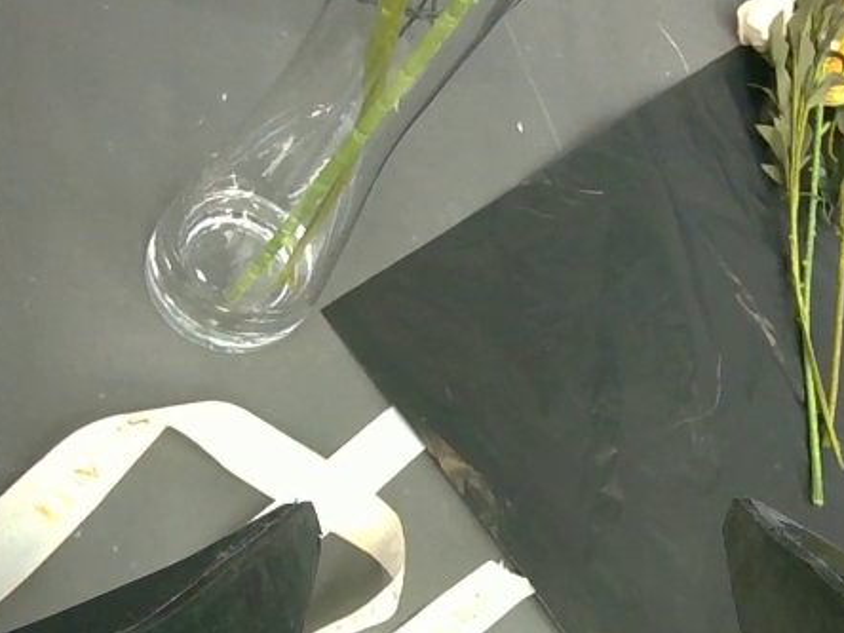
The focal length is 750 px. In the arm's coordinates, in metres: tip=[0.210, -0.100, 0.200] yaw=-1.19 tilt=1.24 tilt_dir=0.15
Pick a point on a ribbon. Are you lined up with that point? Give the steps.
Ribbon: at (86, 464)
Going straight down, the gripper lands at: (267, 583)
Offset right in the picture ≈ -0.071 m
Offset up in the picture ≈ 0.039 m
Picture right, in the arm's axes = (cos(yaw), sin(yaw)) = (cos(-1.19), sin(-1.19)) = (0.372, -0.928)
Picture up, in the arm's axes = (-sin(yaw), cos(yaw)) = (0.928, 0.372)
Move = offset right * picture right + offset up * picture up = -0.071 * (0.372, -0.928) + 0.039 * (0.928, 0.372) = (0.010, 0.080) m
Goal = tip + move = (0.210, -0.100) + (0.010, 0.080) = (0.220, -0.020) m
Distance to move = sqrt(0.010^2 + 0.080^2) = 0.081 m
Lined up (within 0.02 m)? 0.081 >= 0.02, so no
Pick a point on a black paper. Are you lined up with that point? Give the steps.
Black paper: at (656, 403)
Going straight down, the gripper lands at: (267, 583)
Offset right in the picture ≈ 0.217 m
Offset up in the picture ≈ 0.117 m
Picture right, in the arm's axes = (cos(yaw), sin(yaw)) = (cos(-1.19), sin(-1.19)) = (0.372, -0.928)
Picture up, in the arm's axes = (-sin(yaw), cos(yaw)) = (0.928, 0.372)
Move = offset right * picture right + offset up * picture up = 0.217 * (0.372, -0.928) + 0.117 * (0.928, 0.372) = (0.189, -0.158) m
Goal = tip + move = (0.210, -0.100) + (0.189, -0.158) = (0.399, -0.258) m
Distance to move = sqrt(0.189^2 + (-0.158)^2) = 0.246 m
Lined up (within 0.02 m)? 0.246 >= 0.02, so no
